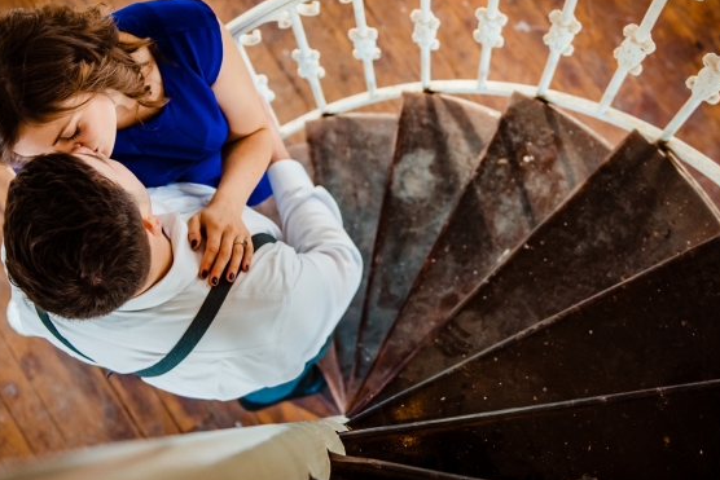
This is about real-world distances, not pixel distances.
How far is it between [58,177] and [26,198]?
2.0 inches

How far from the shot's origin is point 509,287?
169 centimetres

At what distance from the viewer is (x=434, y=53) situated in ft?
8.84

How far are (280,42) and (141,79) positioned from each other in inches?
65.8

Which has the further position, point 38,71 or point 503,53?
point 503,53

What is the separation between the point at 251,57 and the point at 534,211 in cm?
153

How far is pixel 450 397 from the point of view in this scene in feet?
4.82

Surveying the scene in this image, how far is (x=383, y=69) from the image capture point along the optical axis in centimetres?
271

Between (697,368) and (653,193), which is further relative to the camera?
(653,193)

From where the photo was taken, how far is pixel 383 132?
230 centimetres

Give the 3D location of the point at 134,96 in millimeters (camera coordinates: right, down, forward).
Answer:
(-438, -279, 1193)

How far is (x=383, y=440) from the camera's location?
4.31ft

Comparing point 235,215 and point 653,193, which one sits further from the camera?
point 653,193

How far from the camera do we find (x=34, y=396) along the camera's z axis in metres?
2.45

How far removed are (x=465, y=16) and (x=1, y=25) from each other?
208cm

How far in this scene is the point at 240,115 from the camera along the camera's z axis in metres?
1.47

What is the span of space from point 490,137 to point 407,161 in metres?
0.31

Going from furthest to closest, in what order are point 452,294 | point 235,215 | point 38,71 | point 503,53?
1. point 503,53
2. point 452,294
3. point 235,215
4. point 38,71

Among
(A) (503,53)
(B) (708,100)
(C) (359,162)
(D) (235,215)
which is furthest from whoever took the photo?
(A) (503,53)

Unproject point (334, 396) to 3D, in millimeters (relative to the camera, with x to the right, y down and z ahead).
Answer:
(-84, 522, 2093)

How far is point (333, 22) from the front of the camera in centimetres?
276

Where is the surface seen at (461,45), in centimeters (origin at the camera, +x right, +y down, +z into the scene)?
(45, -85, 269)

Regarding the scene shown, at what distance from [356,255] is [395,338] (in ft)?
2.06
